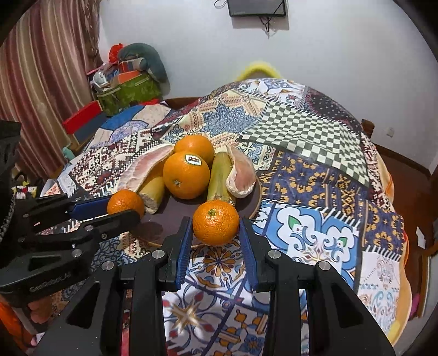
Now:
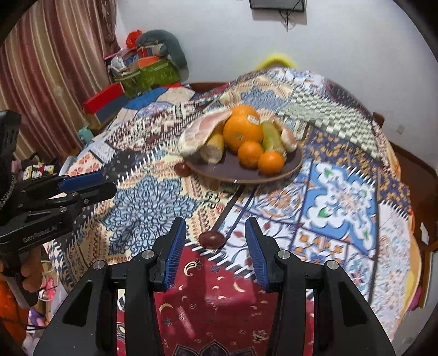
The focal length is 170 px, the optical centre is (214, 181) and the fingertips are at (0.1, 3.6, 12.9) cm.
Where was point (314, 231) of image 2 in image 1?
[257, 308]
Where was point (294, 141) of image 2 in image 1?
[250, 180]
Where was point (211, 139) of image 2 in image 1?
[145, 187]
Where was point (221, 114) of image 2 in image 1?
[163, 151]
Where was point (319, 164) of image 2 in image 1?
[283, 210]
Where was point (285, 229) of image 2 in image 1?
[218, 304]
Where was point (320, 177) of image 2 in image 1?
[281, 229]
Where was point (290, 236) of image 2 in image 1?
[222, 314]
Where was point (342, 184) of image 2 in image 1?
[311, 236]
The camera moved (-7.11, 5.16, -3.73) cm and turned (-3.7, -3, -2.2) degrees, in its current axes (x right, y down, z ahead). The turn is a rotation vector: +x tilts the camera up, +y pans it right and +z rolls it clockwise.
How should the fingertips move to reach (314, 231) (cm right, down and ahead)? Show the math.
Same point in image 1: (257, 308)
Lens distortion: too large to triangulate
Depth ≈ 15.8 cm
Right of the camera ≈ 11.2 cm
Down from the camera ≈ 5.5 cm
Offset = (right, down, depth) − fingertips = (11.2, 5.5, 15.8) − (0.1, 3.6, 12.9) = (11.1, 1.9, 2.9) cm
Is that point where the fingertips would close? no
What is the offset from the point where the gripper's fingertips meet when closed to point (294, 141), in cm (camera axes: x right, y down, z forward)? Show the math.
Same point in image 1: (250, 180)
Lens distortion: too large to triangulate
Depth ≈ 23.4 cm
Right of the camera ≈ 12.3 cm
Down from the camera ≈ -6.1 cm
Offset = (right, down, depth) − fingertips = (12.3, -6.1, 23.4) − (0.1, 3.6, 12.9) = (12.2, -9.7, 10.5) cm
Is that point where the fingertips would close? no
